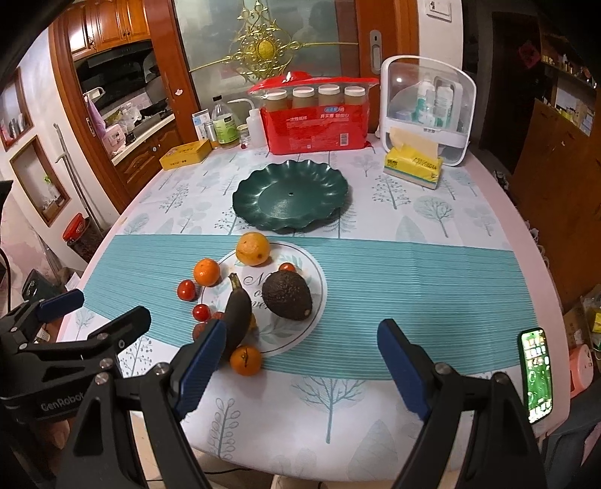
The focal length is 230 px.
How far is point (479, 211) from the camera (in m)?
0.401
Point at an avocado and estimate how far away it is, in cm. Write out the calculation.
Pixel: (286, 296)
Edge pixels: (262, 295), (310, 295)
Size in the image = 310 - 262 = 48 px
Actual size ≈ 6.2 cm
Distance from the camera = focal length · actual size / size in the image = 230 · 6.2 / 48 = 29.7 cm
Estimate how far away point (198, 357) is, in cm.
8.5
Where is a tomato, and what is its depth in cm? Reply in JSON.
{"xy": [186, 289], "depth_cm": 33.1}
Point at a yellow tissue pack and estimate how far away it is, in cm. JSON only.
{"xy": [408, 163], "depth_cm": 45.5}
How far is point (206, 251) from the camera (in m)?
0.412
